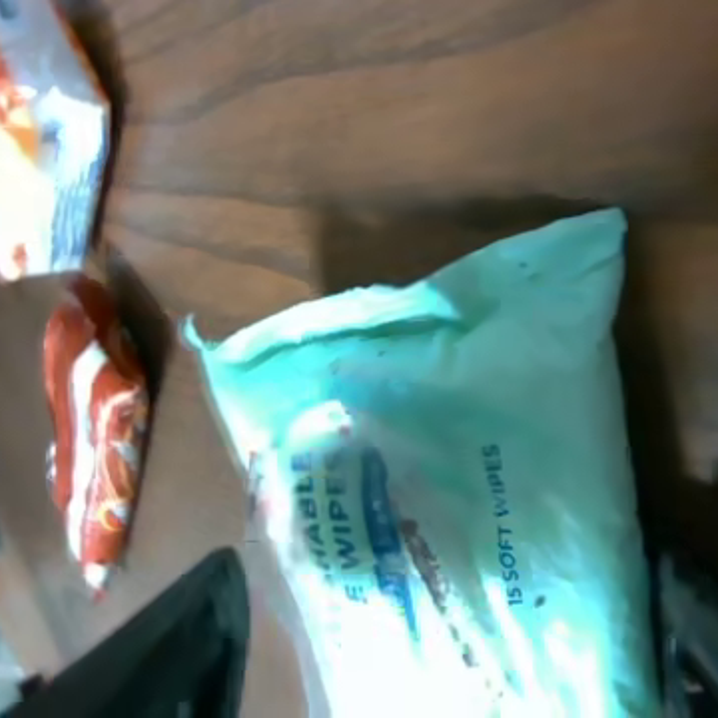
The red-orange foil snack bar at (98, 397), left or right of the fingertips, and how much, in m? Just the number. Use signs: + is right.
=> -0.107
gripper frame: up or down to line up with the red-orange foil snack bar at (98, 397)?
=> down
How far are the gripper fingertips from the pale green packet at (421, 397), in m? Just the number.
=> 0.032
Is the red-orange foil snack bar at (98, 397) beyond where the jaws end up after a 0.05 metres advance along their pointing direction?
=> yes
